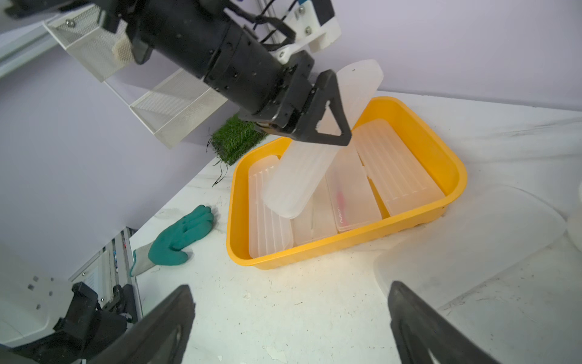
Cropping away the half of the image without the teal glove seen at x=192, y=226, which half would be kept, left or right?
Left
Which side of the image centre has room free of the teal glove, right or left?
Right
